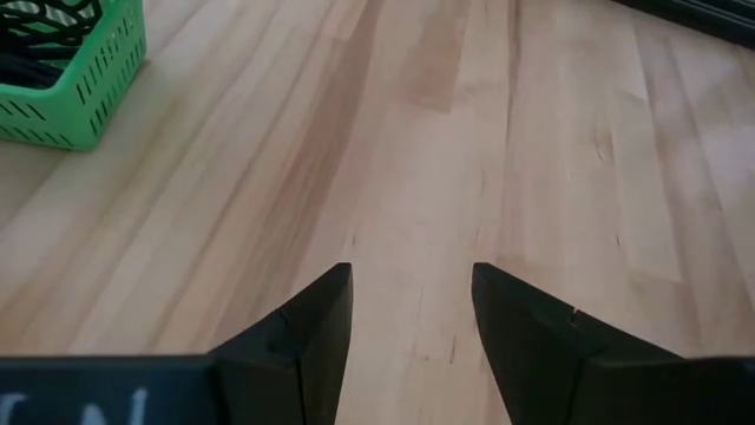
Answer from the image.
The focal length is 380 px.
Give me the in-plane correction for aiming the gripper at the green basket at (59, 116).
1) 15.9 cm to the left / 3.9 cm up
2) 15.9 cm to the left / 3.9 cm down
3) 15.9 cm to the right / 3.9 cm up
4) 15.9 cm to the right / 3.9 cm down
1
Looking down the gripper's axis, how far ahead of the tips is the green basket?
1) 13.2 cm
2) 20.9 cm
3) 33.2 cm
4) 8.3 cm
4
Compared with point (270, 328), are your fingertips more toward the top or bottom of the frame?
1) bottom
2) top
2
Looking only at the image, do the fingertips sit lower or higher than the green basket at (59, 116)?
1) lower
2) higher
1
